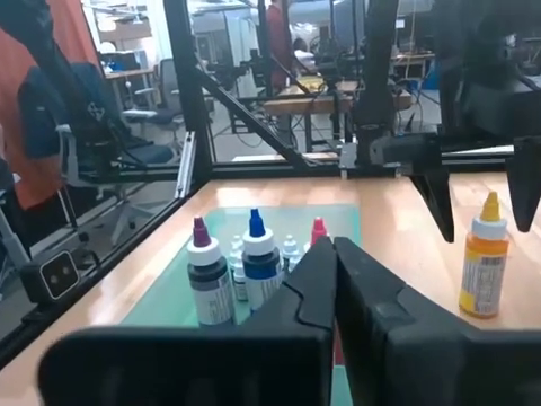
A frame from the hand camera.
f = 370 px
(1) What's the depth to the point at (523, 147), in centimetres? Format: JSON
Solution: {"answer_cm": 30.5}
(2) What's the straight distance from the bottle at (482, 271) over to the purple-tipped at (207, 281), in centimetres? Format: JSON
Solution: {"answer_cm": 24.0}
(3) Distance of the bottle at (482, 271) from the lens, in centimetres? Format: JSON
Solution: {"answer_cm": 31.0}
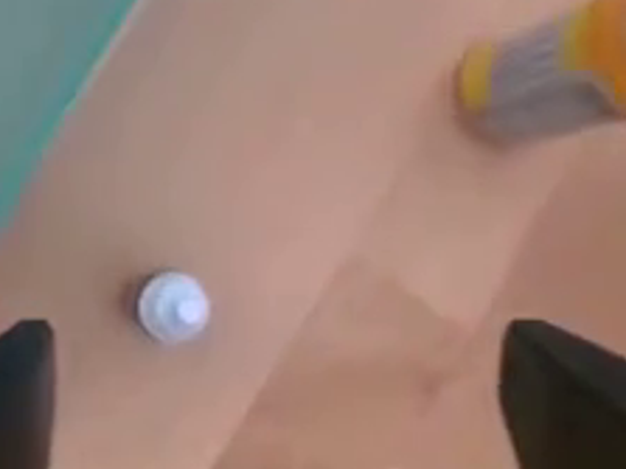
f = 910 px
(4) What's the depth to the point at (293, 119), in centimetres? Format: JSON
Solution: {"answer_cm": 28.4}
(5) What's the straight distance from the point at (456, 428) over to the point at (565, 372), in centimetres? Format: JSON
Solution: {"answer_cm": 21.6}
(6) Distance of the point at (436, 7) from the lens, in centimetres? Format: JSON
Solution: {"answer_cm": 30.0}
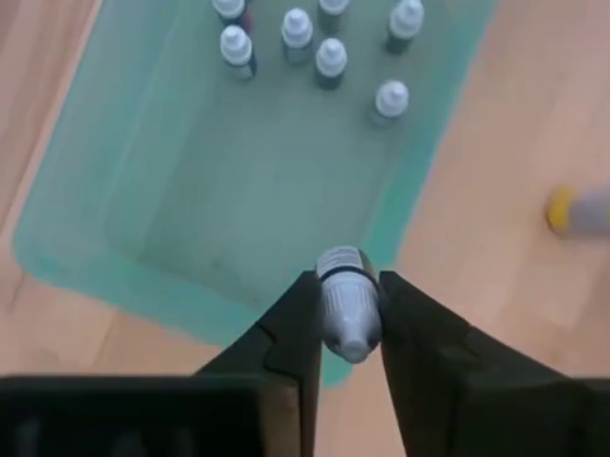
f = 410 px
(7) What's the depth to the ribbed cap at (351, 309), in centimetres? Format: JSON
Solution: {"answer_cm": 9.8}
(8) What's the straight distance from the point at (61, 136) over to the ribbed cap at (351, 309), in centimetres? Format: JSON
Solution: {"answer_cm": 25.8}
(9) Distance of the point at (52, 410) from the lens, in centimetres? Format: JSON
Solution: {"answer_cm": 3.6}
